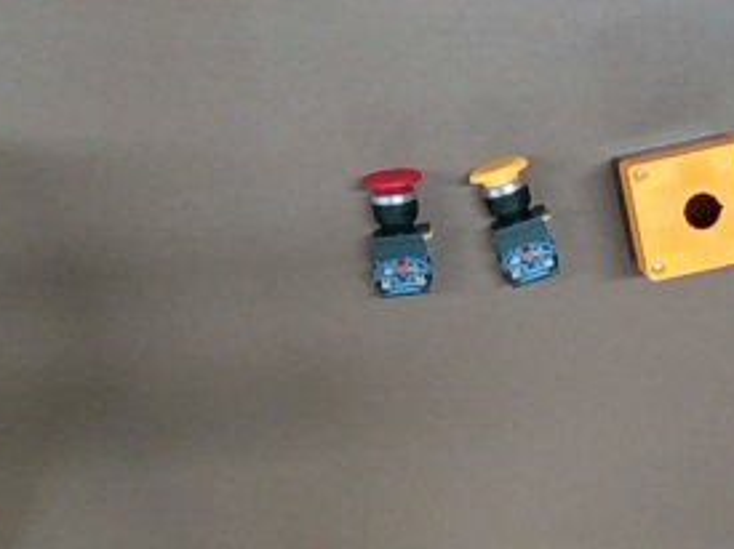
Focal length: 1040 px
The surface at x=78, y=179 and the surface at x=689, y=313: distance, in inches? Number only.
16.0
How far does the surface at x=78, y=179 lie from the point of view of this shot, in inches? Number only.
26.8
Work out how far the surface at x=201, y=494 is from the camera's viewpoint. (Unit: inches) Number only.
28.4
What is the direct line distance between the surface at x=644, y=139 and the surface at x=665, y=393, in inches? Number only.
6.7
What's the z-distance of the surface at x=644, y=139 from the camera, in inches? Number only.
25.4
